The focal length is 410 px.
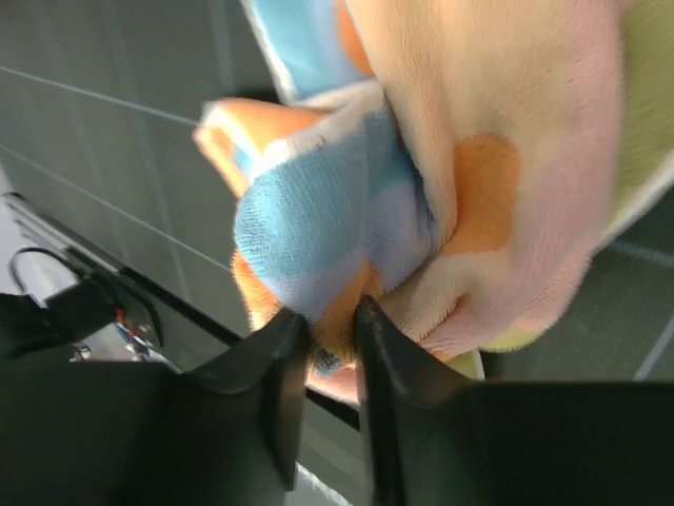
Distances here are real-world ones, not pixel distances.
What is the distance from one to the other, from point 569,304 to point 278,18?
6.33 inches

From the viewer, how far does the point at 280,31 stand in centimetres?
16.9

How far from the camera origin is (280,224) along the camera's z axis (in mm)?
111

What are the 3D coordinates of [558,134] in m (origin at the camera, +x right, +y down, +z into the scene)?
(0.061, -0.033, 0.114)

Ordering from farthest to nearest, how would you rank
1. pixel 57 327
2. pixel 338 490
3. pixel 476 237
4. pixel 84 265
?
pixel 84 265
pixel 57 327
pixel 338 490
pixel 476 237

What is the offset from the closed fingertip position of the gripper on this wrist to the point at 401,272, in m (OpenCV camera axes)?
(0.024, -0.011, -0.008)

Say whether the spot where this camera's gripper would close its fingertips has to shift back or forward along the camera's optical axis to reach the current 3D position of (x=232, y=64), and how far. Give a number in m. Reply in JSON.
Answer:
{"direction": "forward", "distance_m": 0.055}

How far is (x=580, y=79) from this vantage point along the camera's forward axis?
0.349ft

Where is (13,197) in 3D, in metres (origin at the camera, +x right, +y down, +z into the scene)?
(-0.502, -0.085, 0.629)

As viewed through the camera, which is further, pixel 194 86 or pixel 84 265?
pixel 84 265

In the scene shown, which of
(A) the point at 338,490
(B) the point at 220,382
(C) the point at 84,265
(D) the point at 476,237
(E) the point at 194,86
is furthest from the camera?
(C) the point at 84,265

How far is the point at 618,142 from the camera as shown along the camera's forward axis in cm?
11.3

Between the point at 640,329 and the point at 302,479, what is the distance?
1.183 ft

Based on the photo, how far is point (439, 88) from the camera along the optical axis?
0.426 ft

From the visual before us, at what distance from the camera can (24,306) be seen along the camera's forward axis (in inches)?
16.81

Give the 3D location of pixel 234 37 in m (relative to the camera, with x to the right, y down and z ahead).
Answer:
(-0.050, -0.103, 0.196)

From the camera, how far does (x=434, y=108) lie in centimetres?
13.2

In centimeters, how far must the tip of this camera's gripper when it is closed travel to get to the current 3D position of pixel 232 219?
14.6

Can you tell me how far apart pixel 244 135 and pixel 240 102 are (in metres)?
0.019

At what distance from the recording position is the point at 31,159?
478mm

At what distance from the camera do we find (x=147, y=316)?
17.63 inches

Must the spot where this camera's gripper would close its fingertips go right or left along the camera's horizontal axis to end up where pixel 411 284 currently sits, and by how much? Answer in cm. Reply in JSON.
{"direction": "right", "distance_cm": 2.8}

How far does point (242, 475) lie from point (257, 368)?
25 millimetres

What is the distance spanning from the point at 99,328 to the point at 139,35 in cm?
36.1

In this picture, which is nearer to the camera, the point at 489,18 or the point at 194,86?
the point at 489,18

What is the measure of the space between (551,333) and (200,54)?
0.215 m

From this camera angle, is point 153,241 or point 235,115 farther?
point 153,241
